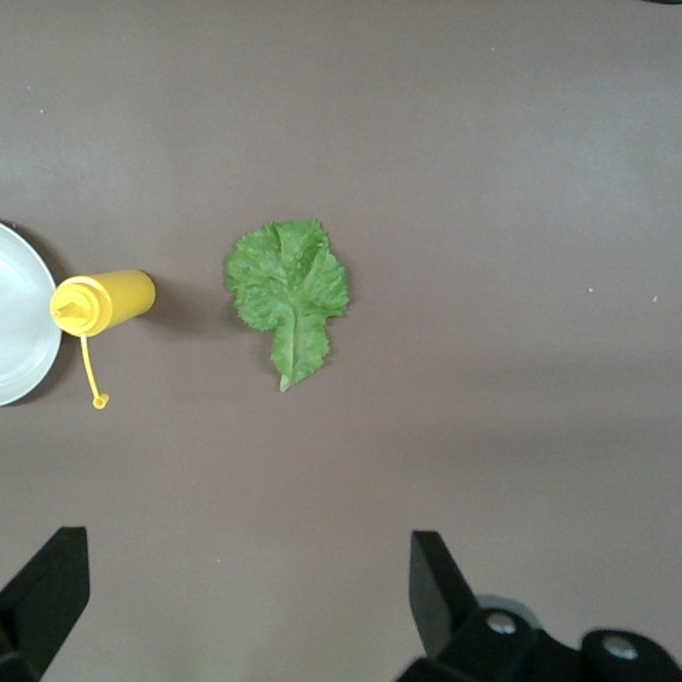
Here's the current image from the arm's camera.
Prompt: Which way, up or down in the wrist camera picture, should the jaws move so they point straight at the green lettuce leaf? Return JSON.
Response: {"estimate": "up"}

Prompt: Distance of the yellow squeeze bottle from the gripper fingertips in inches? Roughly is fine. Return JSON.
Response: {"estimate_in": 12}

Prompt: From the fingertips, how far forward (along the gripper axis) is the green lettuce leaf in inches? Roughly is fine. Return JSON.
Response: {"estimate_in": 15}

